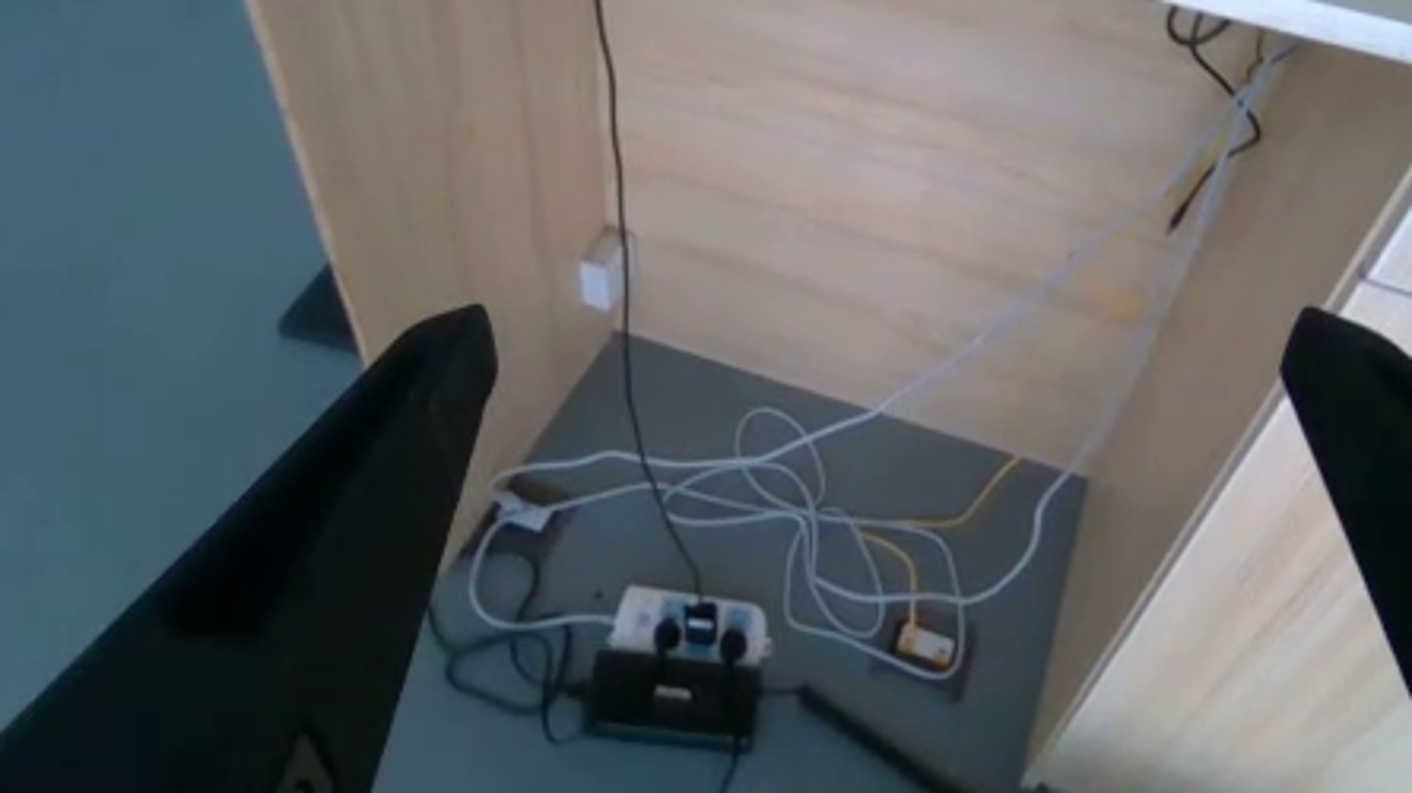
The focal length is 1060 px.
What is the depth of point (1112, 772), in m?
1.105
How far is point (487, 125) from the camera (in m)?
1.059
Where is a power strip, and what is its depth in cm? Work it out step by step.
Position in the image: (645, 623)
Opposite edges: (617, 616), (768, 637)
Apparent span = √((768 - 617)² + (637 - 616)²) = 152 px
Actual span ≈ 18.1 cm
Distance from the camera = focal length · actual span / apparent span = 1060 · 18.1 / 152 = 126.2 cm
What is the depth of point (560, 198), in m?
1.258
